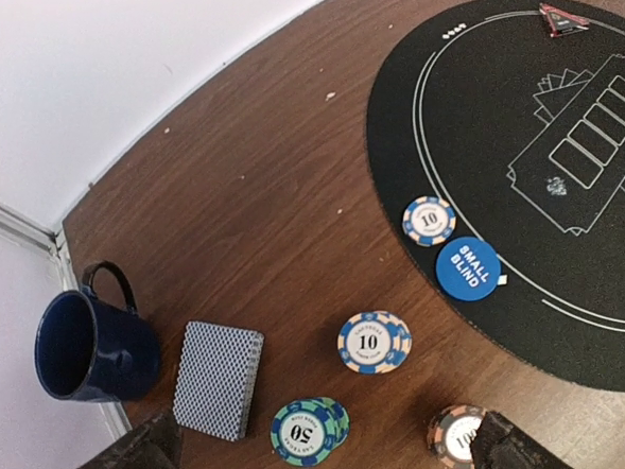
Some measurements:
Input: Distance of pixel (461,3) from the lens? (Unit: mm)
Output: About 375mm from the camera.
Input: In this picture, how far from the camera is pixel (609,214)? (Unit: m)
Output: It's roughly 0.223m from the lens.
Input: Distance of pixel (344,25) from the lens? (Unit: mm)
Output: Close to 411mm.
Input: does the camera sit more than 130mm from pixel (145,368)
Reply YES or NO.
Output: YES
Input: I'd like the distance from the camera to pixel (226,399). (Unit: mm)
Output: Depth: 241mm.
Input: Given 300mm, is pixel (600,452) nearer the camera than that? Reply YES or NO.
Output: YES
